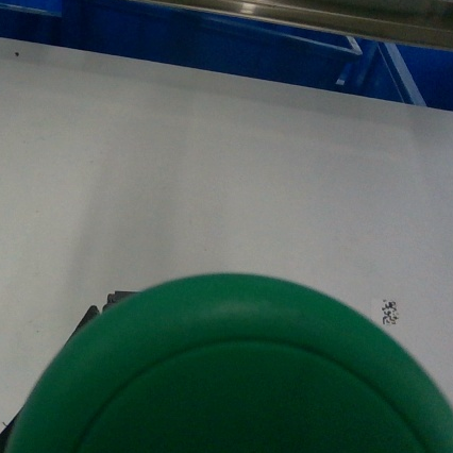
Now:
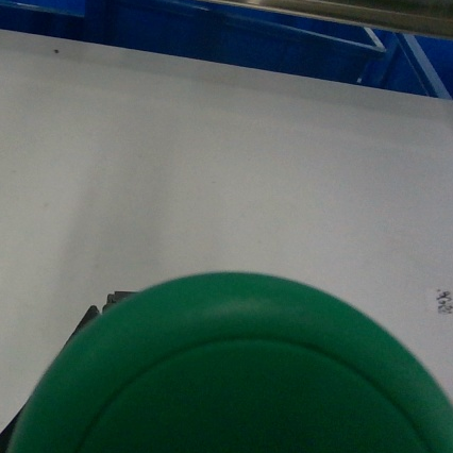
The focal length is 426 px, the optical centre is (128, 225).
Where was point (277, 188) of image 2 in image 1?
[228, 195]
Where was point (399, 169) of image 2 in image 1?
[355, 176]
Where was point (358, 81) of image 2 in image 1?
[338, 84]
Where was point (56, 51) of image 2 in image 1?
[17, 54]
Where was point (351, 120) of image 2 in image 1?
[311, 125]
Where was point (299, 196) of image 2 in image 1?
[250, 202]
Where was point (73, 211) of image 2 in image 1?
[17, 216]
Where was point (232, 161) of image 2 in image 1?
[184, 166]
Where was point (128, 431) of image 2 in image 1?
on the gripper
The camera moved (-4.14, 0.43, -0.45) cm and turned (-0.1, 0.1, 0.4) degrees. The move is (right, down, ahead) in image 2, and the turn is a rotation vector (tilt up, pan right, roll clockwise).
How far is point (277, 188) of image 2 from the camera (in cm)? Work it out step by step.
Same point in image 1: (228, 195)
Lens distortion: small
Without the rotation = (228, 195) rotated by (0.1, -0.1, -0.4) degrees = (227, 194)
Parallax in x = 227 - 277 = -50 px
Pixels from centre = 227 - 128 = 99 px
Depth = (focal length * move right - pixels from centre * move ahead) / parallax = (426 * (-4.14) - 99 * (-0.45)) / (-50) = (-1763.64 - (-44.55)) / (-50) = -1719.09 / (-50) = 34.4 cm
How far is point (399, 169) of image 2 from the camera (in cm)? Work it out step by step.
Same point in image 1: (355, 176)
Lens distortion: small
Without the rotation = (355, 176) rotated by (0.1, -0.1, -0.4) degrees = (354, 174)
Parallax in x = 354 - 399 = -45 px
Pixels from centre = 354 - 128 = 226 px
Depth = (focal length * move right - pixels from centre * move ahead) / parallax = (426 * (-4.14) - 226 * (-0.45)) / (-45) = (-1763.64 - (-101.7)) / (-45) = -1661.94 / (-45) = 36.9 cm
